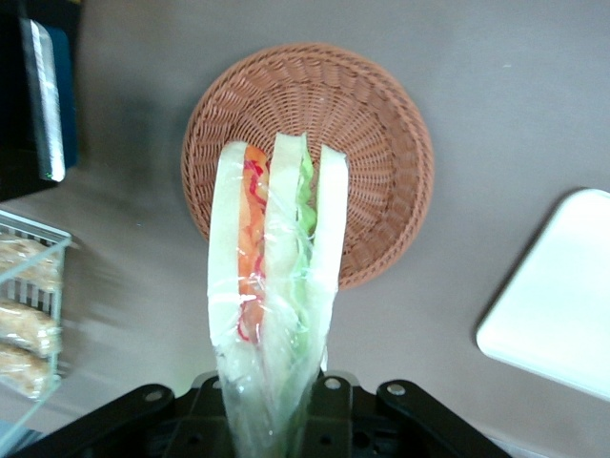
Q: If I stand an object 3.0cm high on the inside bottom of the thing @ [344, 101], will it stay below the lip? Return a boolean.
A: True
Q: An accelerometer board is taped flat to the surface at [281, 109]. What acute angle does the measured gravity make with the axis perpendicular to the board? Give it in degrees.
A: Roughly 5°.
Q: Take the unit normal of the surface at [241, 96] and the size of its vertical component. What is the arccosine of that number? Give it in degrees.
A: Roughly 61°.
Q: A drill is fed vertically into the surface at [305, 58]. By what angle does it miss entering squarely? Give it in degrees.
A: Roughly 57°.
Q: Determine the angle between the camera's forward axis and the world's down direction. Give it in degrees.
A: Roughly 22°.
